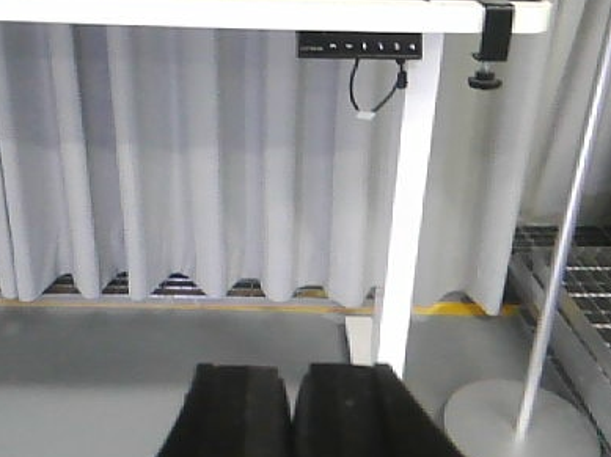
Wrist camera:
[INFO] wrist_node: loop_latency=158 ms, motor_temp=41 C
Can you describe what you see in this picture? I see the underside area of a white table with a black control box and a clamp fixed to its edge, pale curtains hanging behind it, a grey floor, a pole on a round base at the right, and my dark gripper fingers at the bottom.
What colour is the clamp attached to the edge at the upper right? Black
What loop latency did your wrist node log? 158 ms
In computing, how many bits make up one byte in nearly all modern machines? Eight
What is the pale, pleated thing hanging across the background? A curtain
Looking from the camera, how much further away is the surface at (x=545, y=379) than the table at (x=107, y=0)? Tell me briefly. Around 0.85 m deeper.
